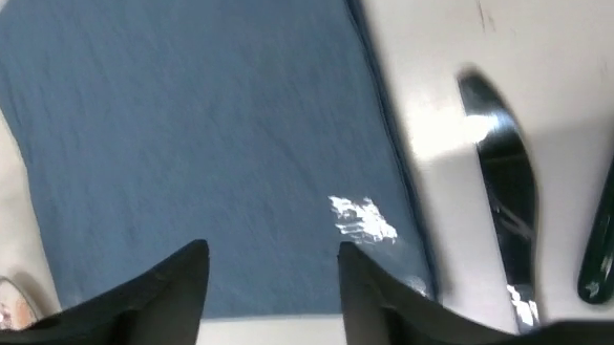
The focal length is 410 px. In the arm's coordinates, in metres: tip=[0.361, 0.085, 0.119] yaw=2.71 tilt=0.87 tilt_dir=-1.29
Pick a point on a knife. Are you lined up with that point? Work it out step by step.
Knife: at (492, 126)
Going straight down, the gripper lands at: (388, 197)
Gap right in the picture ≈ 0.046 m
Gap up in the picture ≈ 0.040 m
Picture right, in the arm's axes = (cos(yaw), sin(yaw)) = (cos(2.71), sin(2.71)) = (-0.908, 0.418)
Picture up, in the arm's axes = (-sin(yaw), cos(yaw)) = (-0.418, -0.908)
Move = gap right × picture right + gap up × picture up = 0.046 × (-0.908, 0.418) + 0.040 × (-0.418, -0.908) = (-0.058, -0.017) m
New position = tip + move = (0.361, 0.085) + (-0.058, -0.017) = (0.303, 0.068) m
Length of the move = √((-0.058)² + (-0.017)²) = 0.060 m
Lined up (within 0.02 m)? 0.060 ≥ 0.02, so no
